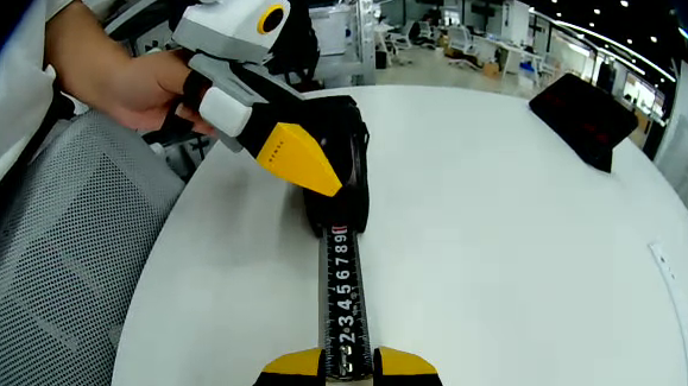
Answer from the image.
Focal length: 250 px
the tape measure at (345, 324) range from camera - 11.6 cm
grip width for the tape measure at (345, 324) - 2.1 cm
